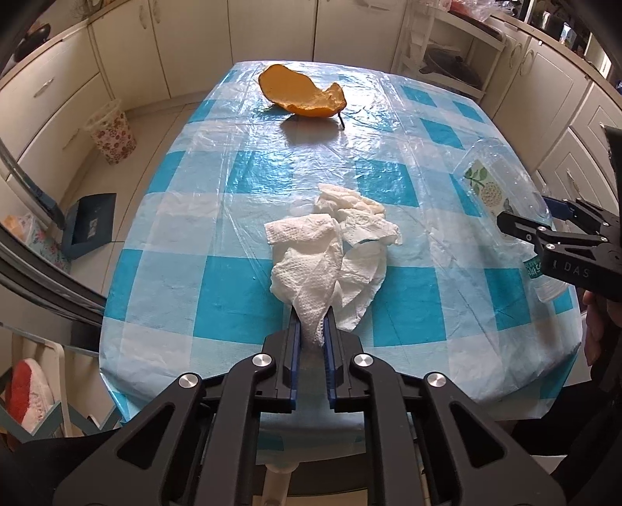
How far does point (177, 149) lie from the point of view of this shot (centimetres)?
Approximately 20.4 centimetres.
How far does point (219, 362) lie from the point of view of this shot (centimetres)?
Approximately 12.1 centimetres.
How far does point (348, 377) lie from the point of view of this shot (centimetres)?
Approximately 7.5 centimetres.
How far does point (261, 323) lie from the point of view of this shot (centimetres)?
Approximately 13.6 centimetres.
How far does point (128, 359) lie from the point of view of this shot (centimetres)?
Approximately 11.1 centimetres.
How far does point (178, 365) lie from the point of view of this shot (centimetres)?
Approximately 11.7 centimetres.
